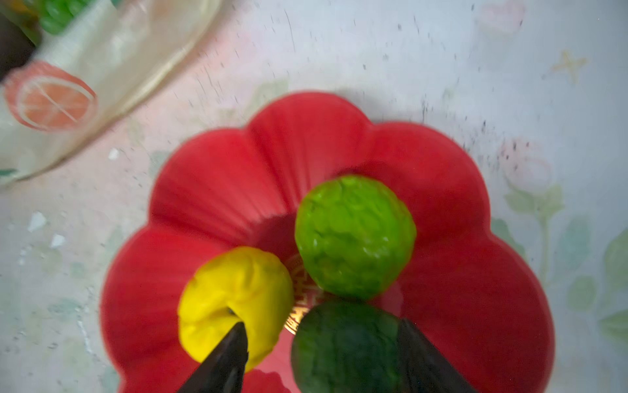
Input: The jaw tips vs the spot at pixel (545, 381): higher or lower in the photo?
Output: higher
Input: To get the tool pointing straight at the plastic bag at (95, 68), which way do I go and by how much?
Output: left: 167 millimetres / up: 97 millimetres
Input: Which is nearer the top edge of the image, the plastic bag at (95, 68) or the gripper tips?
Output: the plastic bag at (95, 68)
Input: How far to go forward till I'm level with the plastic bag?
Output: 124 millimetres
